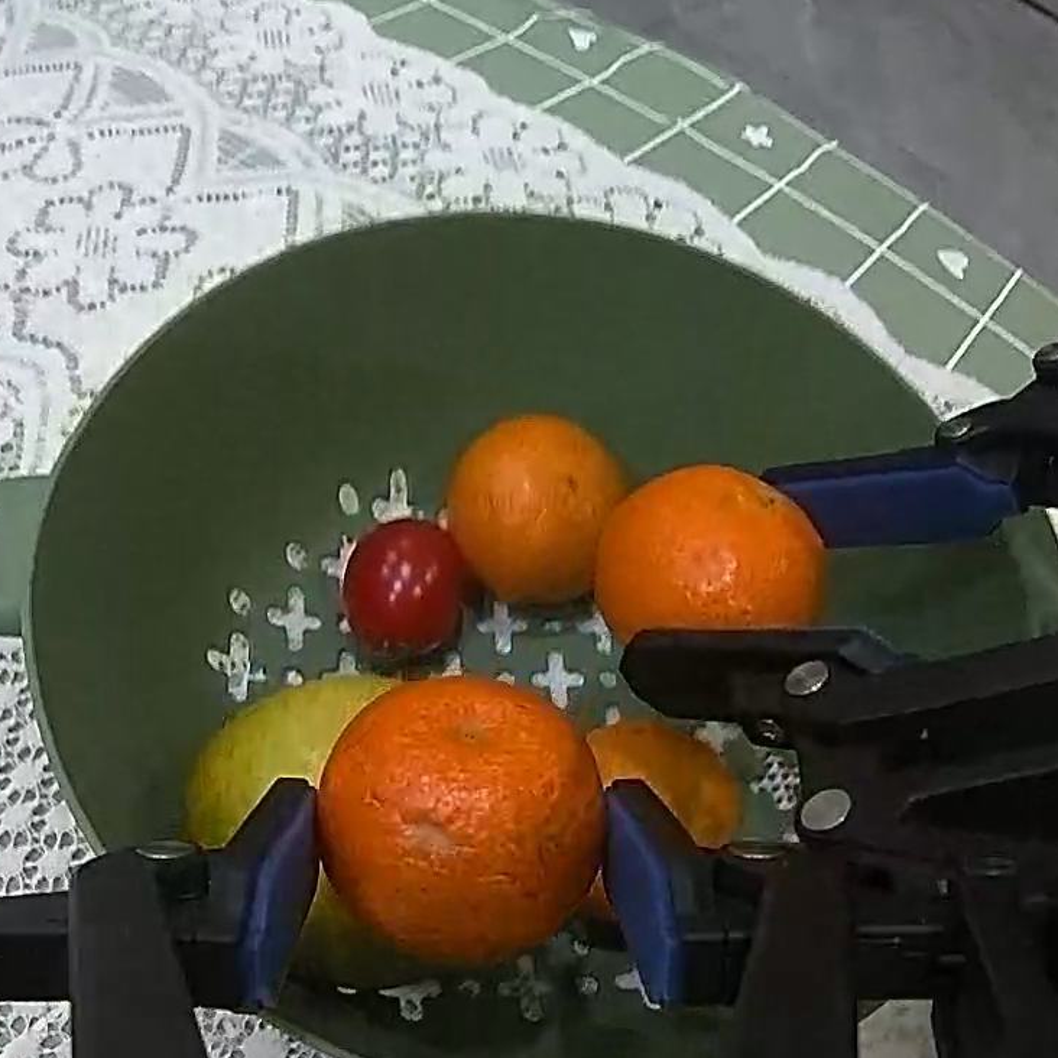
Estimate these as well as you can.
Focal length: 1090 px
> If this picture were rotated 90 degrees clockwise, which of the orange at x=461, y=794 or the small red fruit at x=405, y=578 would be further left?
the orange
> Which border of the frame, right or left, lies furthest from the green bowl at x=164, y=578?
right
> Suppose you skip the orange at x=461, y=794 except when it is farther from the camera than the small red fruit at x=405, y=578. Do you skip the orange at x=461, y=794?
yes
> At a constant speed, which of the orange at x=461, y=794 or the small red fruit at x=405, y=578 would the camera reach sooner if heading straight for it?
the orange
